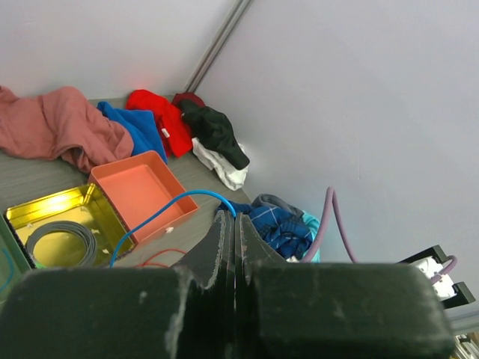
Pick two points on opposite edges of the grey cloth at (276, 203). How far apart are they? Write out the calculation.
Real size ≈ 12.6 cm
Edge pixels: (255, 199), (298, 209)
Size in pixels = sqrt((298 - 255)^2 + (209 - 199)^2) = 44 px
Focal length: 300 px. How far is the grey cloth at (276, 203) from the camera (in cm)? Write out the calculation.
Distance = focal length * real size / size in pixels = 300 * 12.6 / 44 = 85.9 cm
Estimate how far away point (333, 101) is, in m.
0.775
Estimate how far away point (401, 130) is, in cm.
69.7
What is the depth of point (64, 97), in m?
0.642
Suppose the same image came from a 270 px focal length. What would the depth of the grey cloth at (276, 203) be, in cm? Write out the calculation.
Distance = focal length * real size / size in pixels = 270 * 12.6 / 44 = 77.3 cm
